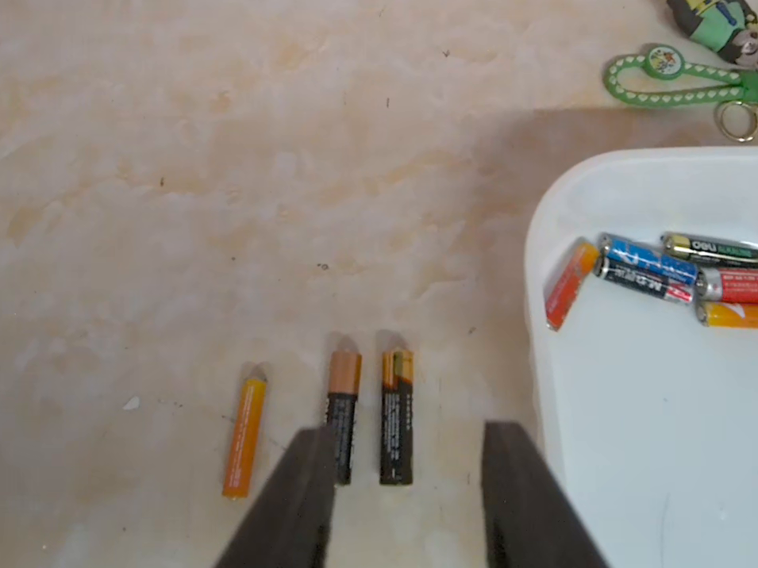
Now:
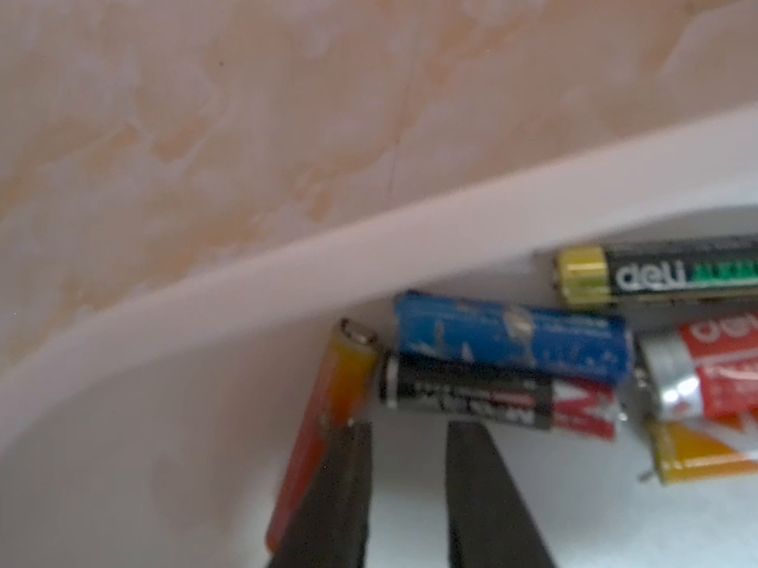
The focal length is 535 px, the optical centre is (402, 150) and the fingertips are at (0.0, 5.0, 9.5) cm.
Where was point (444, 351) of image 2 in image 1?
[627, 255]
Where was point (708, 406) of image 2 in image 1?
[724, 296]
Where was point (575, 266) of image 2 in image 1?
[677, 239]
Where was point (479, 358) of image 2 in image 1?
[640, 262]
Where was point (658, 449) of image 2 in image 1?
[705, 311]
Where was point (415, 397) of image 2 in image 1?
[612, 275]
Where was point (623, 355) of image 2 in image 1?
[693, 272]
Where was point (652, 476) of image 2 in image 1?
[703, 321]
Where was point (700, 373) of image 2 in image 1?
[722, 282]
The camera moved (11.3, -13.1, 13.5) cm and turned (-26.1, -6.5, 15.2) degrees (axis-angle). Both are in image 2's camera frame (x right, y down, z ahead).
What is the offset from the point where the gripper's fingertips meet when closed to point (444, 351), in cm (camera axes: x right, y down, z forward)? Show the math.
Match in image 1: (627, 255)
Lens distortion: small
Corrected for the turn = (627, 255) rotated by (26.1, 6.5, -15.2) degrees = (702, -71)
Disparity in y = -71 − 351 = -422 px
Pixels from centre = -71 − 150 = -221 px
Depth = (focal length × move down − pixels from centre × move ahead) / disparity = (535 × (-13.1) − (-221) × 13.5) / (-422) = (-7008.5 − (-2983.5)) / (-422) = -4025 / (-422) = 9.5 cm
Right of the camera ≈ 0.8 cm
Down from the camera ≈ 3.4 cm
From the fingertips = (right, down, depth) − fingertips = (0.8, 3.4, 9.5) − (0.0, 5.0, 9.5) = (0.8, -1.6, 0.0) cm
If I closed now, would that point be between the fingertips? maybe
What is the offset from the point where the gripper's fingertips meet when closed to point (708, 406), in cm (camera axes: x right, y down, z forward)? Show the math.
Match in image 1: (724, 296)
Lens distortion: small
Corrected for the turn = (724, 296) rotated by (26.1, 6.5, -15.2) degrees = (817, -56)
Disparity in y = -56 − 406 = -462 px
Pixels from centre = -56 − 150 = -206 px
Depth = (focal length × move down − pixels from centre × move ahead) / disparity = (535 × (-13.1) − (-206) × 13.5) / (-462) = (-7008.5 − (-2781)) / (-462) = -4227.5 / (-462) = 9.2 cm
Right of the camera ≈ 5.2 cm
Down from the camera ≈ 4.1 cm
From the fingertips = (right, down, depth) − fingertips = (5.2, 4.1, 9.2) − (0.0, 5.0, 9.5) = (5.2, -0.9, -0.3) cm
If I closed now, would that point be between the fingertips? no
